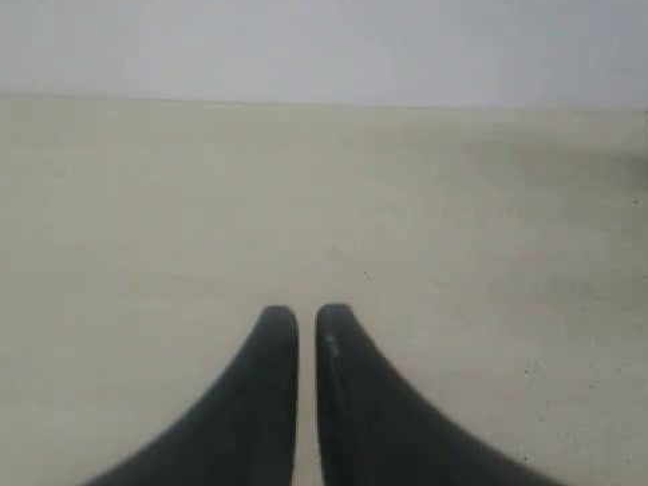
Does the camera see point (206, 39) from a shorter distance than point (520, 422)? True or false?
false

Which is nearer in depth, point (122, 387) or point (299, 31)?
point (122, 387)

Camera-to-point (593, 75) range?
25.3 inches

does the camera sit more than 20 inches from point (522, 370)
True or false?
false

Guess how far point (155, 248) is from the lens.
17.4 inches

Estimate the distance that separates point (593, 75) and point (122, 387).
20.8 inches

